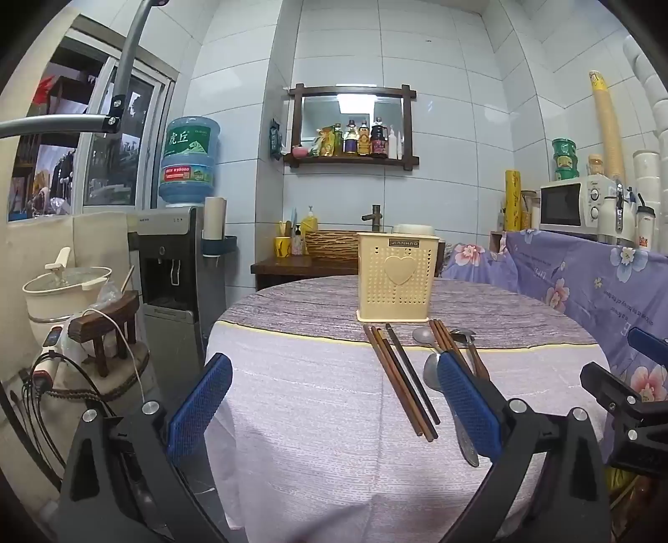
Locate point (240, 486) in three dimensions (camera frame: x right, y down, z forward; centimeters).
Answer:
(-6.6, 14.5, 12.6)

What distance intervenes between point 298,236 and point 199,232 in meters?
0.568

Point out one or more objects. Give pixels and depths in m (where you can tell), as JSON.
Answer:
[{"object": "metal spoon", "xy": [432, 370]}, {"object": "wood-handled utensil", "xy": [474, 351], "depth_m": 0.299}]

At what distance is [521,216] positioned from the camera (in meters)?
1.111

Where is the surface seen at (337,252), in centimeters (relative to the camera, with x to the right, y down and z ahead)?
(1.2, -11.6, 105.8)

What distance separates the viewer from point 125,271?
0.810 metres

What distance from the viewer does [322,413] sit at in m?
0.214

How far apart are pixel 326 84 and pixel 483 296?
1511mm

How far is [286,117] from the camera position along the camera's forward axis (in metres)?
1.306

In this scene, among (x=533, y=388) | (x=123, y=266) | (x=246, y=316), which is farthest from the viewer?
(x=123, y=266)

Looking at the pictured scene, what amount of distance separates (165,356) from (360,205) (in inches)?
50.81

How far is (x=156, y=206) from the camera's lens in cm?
97.8

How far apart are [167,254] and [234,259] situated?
0.335 meters

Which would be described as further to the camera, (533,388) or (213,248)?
(213,248)

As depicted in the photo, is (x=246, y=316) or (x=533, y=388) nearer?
(x=533, y=388)

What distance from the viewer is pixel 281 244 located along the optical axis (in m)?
1.308

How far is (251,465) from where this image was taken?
0.482 feet

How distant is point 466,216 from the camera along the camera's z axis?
1360mm
